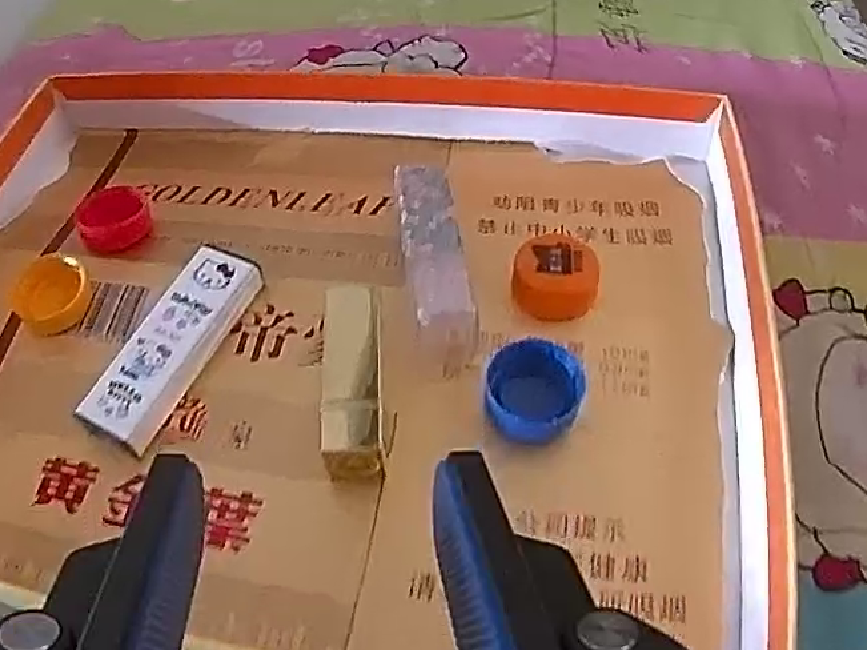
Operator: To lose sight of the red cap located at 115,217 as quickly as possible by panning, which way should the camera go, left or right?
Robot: Right.
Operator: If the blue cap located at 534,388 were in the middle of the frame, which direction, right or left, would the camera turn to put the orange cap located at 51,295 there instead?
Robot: Left.
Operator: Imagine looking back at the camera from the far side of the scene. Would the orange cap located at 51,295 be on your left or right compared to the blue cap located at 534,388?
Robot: Right.
